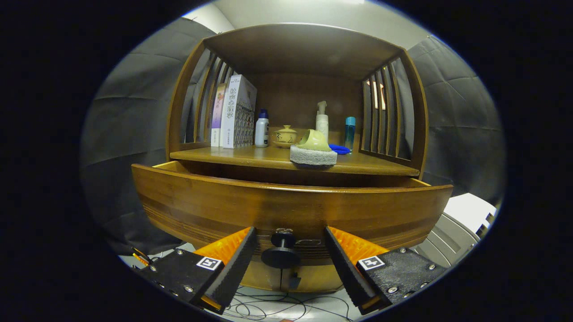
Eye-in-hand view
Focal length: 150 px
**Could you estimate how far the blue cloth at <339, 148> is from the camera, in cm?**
40.0 centimeters

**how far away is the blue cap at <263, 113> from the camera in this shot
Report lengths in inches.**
16.5 inches

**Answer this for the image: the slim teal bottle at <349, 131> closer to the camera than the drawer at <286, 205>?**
no

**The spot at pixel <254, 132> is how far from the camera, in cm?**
51.9 centimeters

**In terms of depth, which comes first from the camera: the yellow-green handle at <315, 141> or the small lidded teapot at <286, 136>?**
the yellow-green handle

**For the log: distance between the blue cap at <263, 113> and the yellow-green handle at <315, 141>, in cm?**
27.2 centimeters

